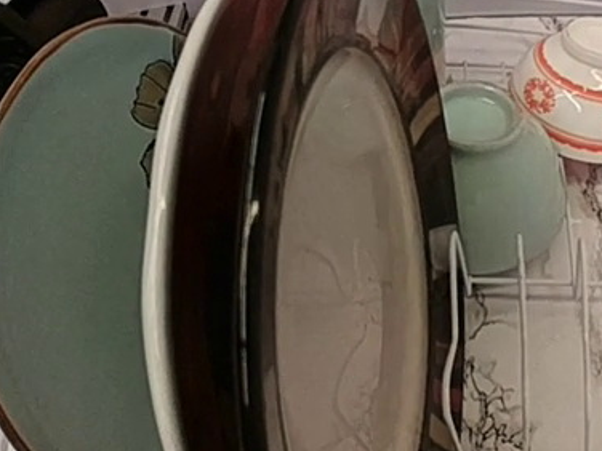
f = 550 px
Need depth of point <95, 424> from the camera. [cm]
16.5 centimeters
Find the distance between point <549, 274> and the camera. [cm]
30.1 centimeters
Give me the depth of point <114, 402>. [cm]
17.4 centimeters
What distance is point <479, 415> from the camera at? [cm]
26.1 centimeters
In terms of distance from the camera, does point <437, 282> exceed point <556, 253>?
No
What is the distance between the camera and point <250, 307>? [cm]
6.8 centimeters
